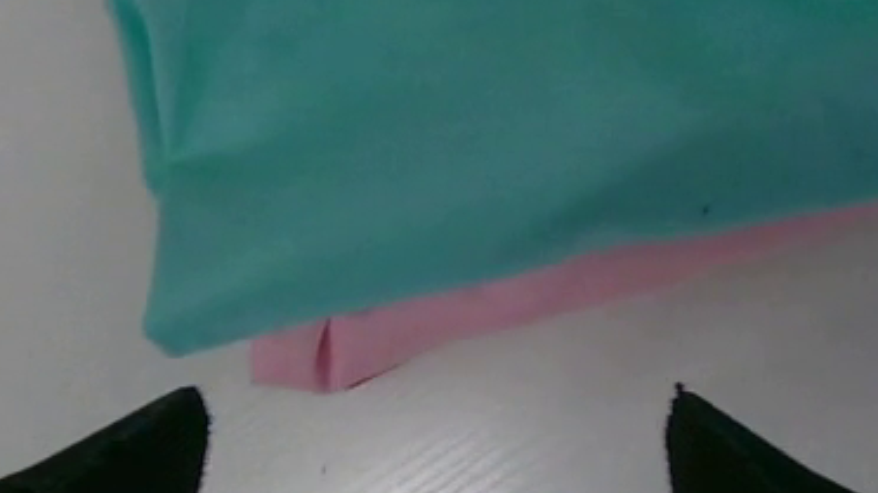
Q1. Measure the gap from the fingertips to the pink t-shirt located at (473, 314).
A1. 0.113 meters

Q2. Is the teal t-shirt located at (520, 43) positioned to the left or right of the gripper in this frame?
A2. Right

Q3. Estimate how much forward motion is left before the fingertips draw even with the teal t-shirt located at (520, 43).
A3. 0.103 meters

